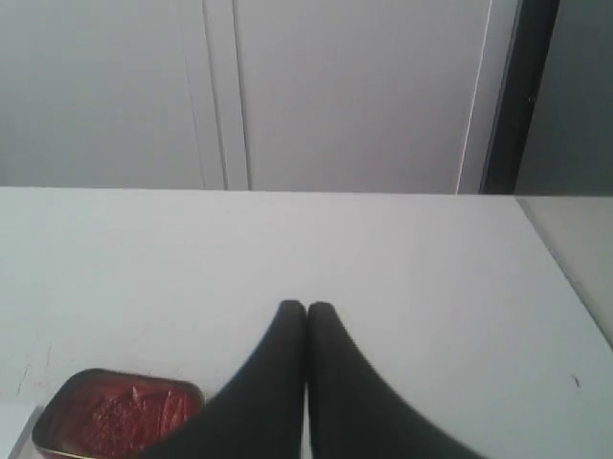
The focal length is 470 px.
Please estimate how far the ink tin at (x=115, y=420) lies from point (x=482, y=29). Tell me briefly.
The vector from the ink tin at (x=115, y=420) to point (x=482, y=29) has a length of 849 millimeters.
Please estimate how far point (x=591, y=160) lies from point (x=390, y=170). Tell me briefly.
The vector from point (x=591, y=160) to point (x=390, y=170) has a length of 370 millimeters.
Please estimate how far point (x=388, y=300) lies from point (x=446, y=356). Tell me briefly.
The vector from point (x=388, y=300) to point (x=446, y=356) has a length of 94 millimeters.
Please estimate how far point (x=319, y=195) lies from point (x=247, y=242). Tell me briefly.
The vector from point (x=319, y=195) to point (x=247, y=242) has a length of 166 millimeters.
Checking: how far is the ink tin at (x=115, y=420) from my camera right now? Tell me briefly.
The camera sees the ink tin at (x=115, y=420) at a depth of 412 millimeters.
Let me know whether point (x=319, y=195) is farther from the camera than 330 millimeters. Write 1 for yes and 0 for no.
1
